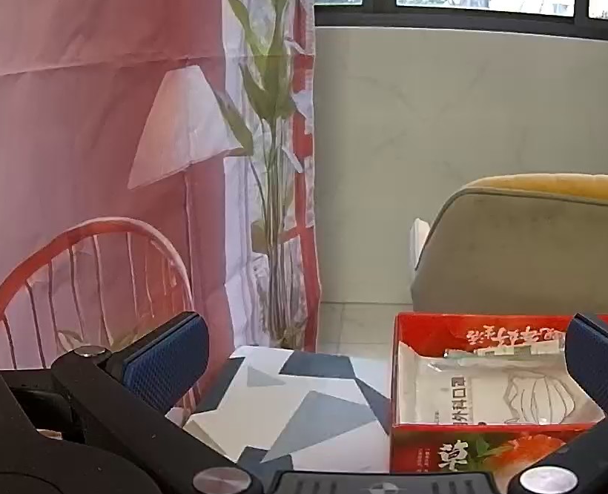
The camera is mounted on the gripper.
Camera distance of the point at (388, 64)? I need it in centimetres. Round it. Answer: ~177 centimetres.
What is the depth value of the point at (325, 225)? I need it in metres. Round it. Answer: ~2.02 metres.
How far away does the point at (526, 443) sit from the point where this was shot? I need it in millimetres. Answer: ~485 millimetres.
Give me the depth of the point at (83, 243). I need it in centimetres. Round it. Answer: ~50 centimetres.
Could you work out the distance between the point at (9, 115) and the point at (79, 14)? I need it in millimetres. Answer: ~120 millimetres.
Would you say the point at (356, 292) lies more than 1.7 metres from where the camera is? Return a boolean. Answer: True
